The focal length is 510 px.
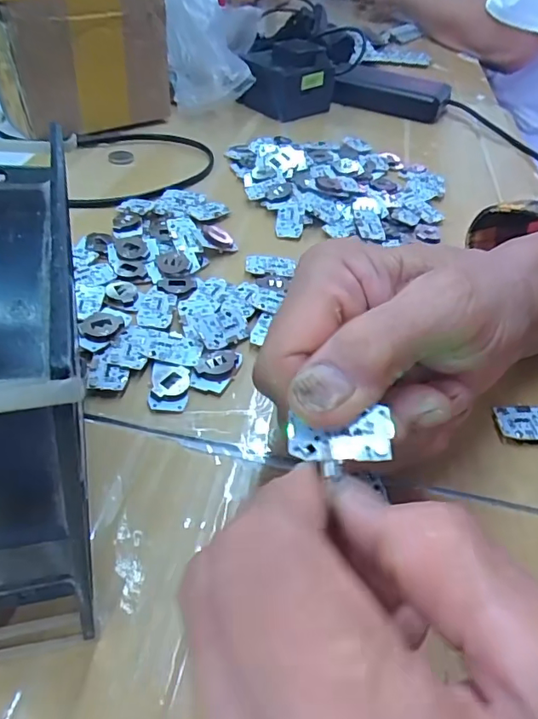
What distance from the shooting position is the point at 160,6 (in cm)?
38.6

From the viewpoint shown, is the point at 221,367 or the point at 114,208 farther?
the point at 114,208

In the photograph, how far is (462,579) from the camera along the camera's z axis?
0.352 ft

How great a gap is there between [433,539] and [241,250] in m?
0.240

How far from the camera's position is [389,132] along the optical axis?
20.66 inches

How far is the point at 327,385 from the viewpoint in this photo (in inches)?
6.00

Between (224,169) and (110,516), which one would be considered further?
(224,169)

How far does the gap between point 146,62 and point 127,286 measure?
0.795 feet

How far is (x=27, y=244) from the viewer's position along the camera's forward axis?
0.373 ft

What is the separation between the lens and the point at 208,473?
0.212m

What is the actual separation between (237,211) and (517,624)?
304mm

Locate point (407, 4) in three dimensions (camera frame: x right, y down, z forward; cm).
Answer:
(22.8, -58.6, 82.6)

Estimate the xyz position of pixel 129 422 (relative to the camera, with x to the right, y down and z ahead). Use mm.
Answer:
(-61, 28, 225)

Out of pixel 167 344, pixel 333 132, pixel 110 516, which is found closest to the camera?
pixel 110 516

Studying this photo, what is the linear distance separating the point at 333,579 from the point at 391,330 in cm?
8.1

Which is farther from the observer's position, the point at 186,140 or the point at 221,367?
the point at 186,140

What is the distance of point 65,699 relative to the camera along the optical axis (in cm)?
15.5

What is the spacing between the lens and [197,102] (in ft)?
1.508

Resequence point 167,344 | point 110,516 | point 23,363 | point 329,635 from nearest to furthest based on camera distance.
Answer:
point 329,635
point 23,363
point 110,516
point 167,344

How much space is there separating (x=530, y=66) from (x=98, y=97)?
2.248 feet

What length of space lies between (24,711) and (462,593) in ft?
0.428

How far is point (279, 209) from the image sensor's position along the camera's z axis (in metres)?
0.346

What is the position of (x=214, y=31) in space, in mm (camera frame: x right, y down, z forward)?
(-48, -291, 439)
